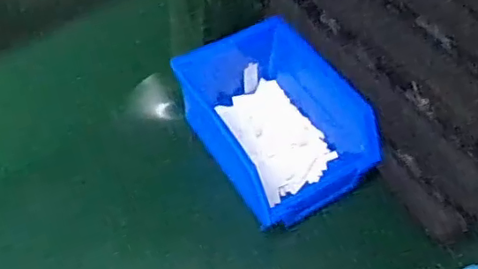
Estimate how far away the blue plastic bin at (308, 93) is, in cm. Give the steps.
Endpoints: (225, 38), (338, 199)
Physical size ~ 15.8 cm
Size in the image = sqrt((338 - 225)**2 + (199 - 38)**2) = 197 px
Focal length ~ 570 px
Depth = focal length * physical size / size in the image = 570 * 15.8 / 197 = 45.7 cm
